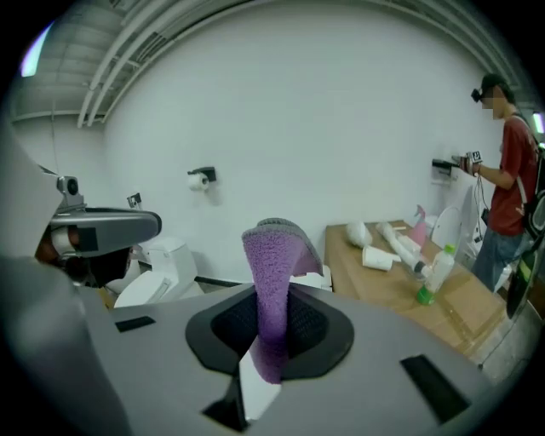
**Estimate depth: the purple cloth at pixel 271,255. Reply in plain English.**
It's about 8.6 centimeters away.

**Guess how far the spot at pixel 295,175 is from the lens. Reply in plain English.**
73.4 centimeters from the camera.

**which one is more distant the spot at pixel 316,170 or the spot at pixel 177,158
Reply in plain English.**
That's the spot at pixel 177,158.

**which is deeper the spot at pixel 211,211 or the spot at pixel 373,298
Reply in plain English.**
I think the spot at pixel 211,211.

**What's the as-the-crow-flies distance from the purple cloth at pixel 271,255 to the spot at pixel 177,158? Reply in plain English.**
It comes to 117.2 centimeters.

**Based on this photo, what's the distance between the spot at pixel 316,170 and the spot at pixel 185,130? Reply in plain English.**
roughly 98.7 centimeters

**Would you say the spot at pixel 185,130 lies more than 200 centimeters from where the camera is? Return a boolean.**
false

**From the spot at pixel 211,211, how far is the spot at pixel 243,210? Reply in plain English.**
It comes to 26.5 centimeters.

